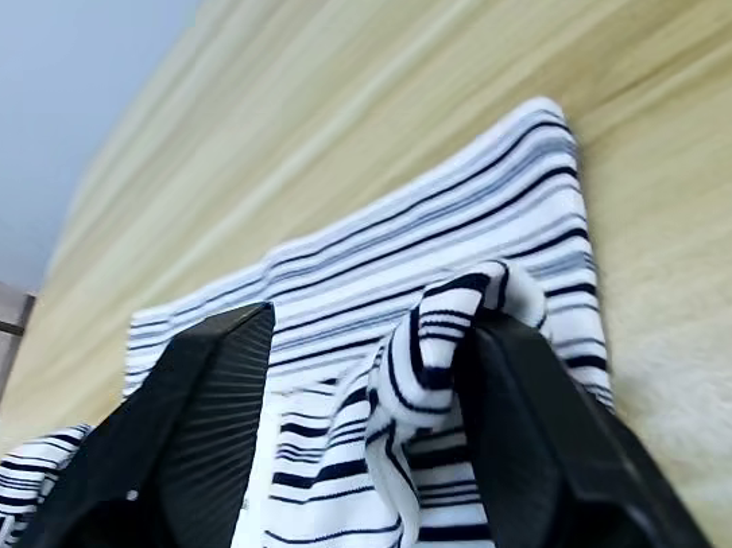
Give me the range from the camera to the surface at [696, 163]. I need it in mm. approximately 116mm
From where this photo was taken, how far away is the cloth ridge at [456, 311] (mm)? approximately 75mm
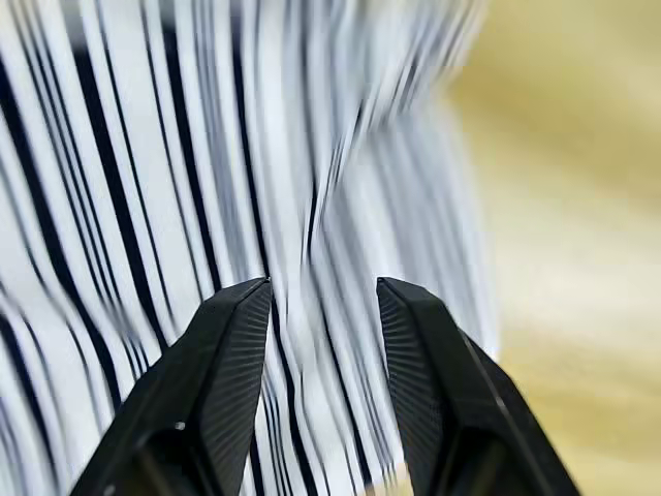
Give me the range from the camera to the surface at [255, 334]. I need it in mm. approximately 84mm
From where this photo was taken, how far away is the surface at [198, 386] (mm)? approximately 57mm
